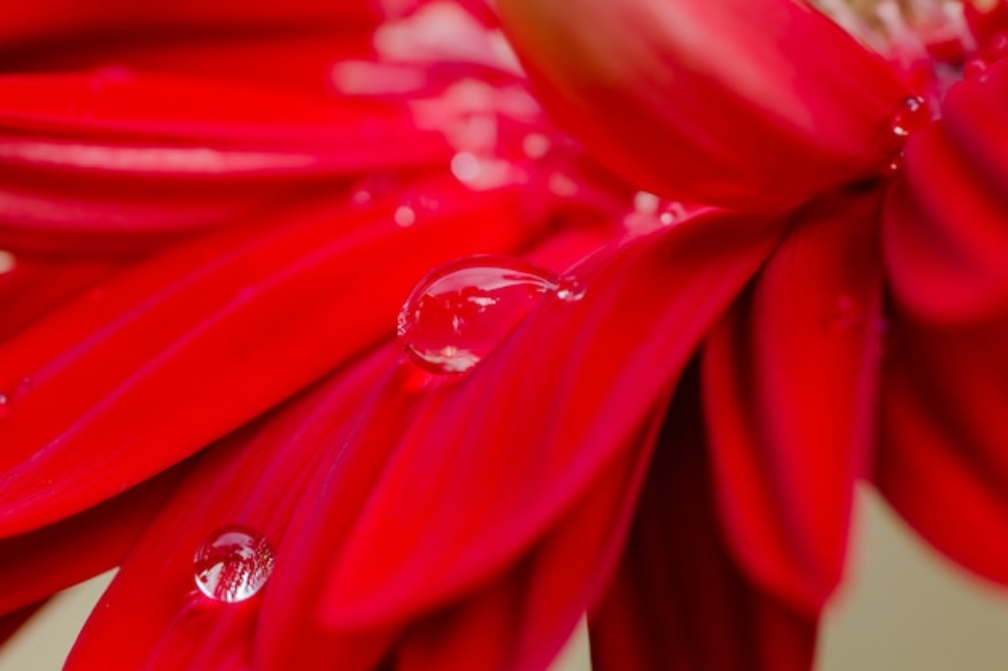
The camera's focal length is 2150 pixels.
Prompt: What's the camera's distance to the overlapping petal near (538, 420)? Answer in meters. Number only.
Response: 0.069

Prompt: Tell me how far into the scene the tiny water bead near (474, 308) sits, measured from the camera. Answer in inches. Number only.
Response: 3.0

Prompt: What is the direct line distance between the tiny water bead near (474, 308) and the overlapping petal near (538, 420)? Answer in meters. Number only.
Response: 0.008

